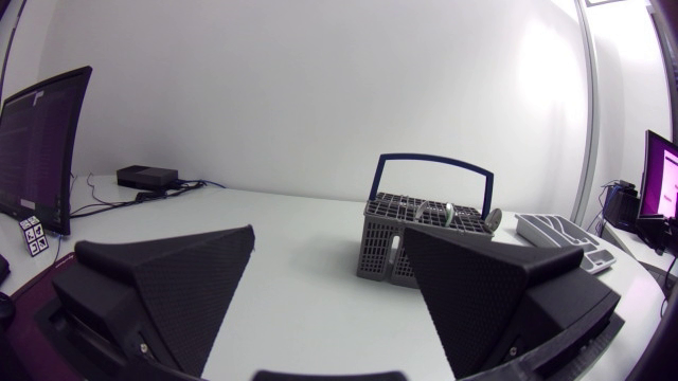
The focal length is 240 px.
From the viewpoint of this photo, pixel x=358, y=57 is 72 centimetres away.
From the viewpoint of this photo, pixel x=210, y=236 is 7 centimetres away.
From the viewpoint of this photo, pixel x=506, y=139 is 78 centimetres away.
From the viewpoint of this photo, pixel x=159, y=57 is 70 centimetres away.
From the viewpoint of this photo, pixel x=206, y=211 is 58 centimetres away.
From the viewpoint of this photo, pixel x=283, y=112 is 76 centimetres away.
